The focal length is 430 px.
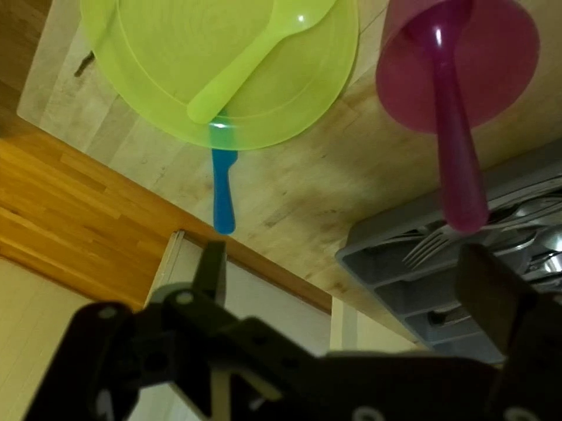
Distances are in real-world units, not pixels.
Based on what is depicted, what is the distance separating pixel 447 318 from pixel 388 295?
8.6 centimetres

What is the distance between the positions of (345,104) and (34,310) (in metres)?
2.608

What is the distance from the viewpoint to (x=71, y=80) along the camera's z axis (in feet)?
1.147

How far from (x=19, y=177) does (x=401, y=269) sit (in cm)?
188.2

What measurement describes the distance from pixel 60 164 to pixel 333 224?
1.611 metres

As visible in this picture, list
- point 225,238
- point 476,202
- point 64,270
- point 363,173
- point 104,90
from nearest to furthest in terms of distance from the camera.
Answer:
point 476,202, point 104,90, point 363,173, point 225,238, point 64,270

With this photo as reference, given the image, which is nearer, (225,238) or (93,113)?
(93,113)

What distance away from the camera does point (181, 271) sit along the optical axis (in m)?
1.931

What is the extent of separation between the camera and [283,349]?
0.290ft

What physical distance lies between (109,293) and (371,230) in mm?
2388

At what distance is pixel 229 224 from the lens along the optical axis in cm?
45.1

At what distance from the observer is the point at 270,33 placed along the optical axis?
0.294 metres

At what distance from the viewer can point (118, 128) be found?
382 mm

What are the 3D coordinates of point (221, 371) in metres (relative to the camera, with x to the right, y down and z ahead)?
(-0.013, 0.035, 0.093)

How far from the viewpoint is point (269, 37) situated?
0.295 meters

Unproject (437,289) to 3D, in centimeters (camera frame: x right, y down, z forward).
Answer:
(15.7, 8.0, 44.3)

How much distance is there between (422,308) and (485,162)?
0.553 feet

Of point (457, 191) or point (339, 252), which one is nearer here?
point (457, 191)

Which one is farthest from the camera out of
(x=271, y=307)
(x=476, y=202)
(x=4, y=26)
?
(x=271, y=307)

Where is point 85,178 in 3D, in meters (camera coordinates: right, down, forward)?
(-0.820, -0.136, 1.757)

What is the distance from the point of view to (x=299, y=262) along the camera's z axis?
19.50 inches

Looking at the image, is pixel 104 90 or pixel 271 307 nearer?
pixel 104 90

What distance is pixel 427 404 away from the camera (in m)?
0.084
